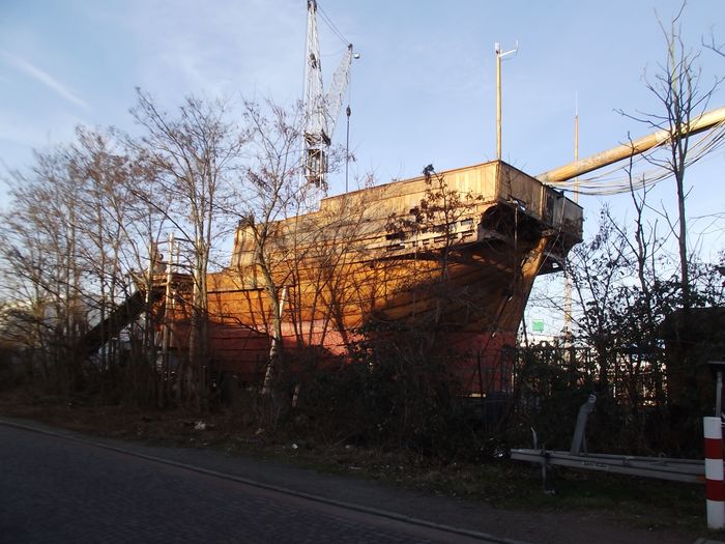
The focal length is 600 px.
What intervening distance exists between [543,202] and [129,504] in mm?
12013

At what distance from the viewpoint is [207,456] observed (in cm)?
1037

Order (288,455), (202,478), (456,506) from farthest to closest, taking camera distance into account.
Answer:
(288,455) > (202,478) > (456,506)

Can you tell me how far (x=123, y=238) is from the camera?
1748 cm

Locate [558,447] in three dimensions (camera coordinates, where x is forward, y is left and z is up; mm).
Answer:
(8031, -2617, -2334)

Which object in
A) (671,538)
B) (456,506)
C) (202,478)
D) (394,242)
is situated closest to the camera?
(671,538)

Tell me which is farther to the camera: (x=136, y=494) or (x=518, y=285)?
(x=518, y=285)

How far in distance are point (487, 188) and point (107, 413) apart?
37.2ft

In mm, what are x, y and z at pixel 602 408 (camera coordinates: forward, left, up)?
(7984, -3178, -1812)

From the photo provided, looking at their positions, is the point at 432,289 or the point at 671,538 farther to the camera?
the point at 432,289

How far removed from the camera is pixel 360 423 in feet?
34.3

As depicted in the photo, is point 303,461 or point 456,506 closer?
point 456,506

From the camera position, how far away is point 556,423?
804cm

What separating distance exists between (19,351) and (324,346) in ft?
55.3

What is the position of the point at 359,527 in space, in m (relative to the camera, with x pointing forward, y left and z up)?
(6.11, 0.03, -2.59)

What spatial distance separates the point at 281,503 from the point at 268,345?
24.1 ft

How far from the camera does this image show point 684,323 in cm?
795

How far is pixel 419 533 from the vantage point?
599 centimetres

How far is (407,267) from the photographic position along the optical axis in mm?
13539

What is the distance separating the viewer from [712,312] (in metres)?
7.80

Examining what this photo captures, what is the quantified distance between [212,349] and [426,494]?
1031 centimetres

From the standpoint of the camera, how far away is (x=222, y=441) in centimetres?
1175

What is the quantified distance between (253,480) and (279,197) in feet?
23.5
